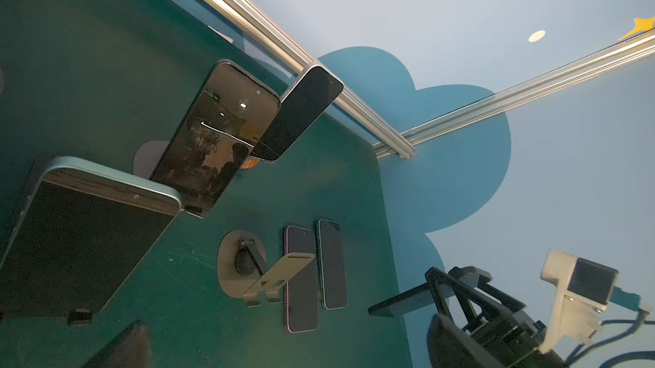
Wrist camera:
Operator: A box must be placed so both the dark phone at <219, 138> and the teal-edged phone at <78, 235> are to its left in the image. Which one should it sit just beside, the teal-edged phone at <78, 235> or the dark phone at <219, 138>?
[1] the dark phone [2] the teal-edged phone
Robot: [1]
Operator: Measuring x from the photo's centre, increasing to the right, is the dark phone at <219, 138>'s horizontal error positive or negative?
[1] positive [2] negative
Robot: [2]
Operator: Is `depth(the teal-edged phone at <78, 235>) - depth(the dark phone at <219, 138>)` negative or positive?
[1] positive [2] negative
Robot: [2]
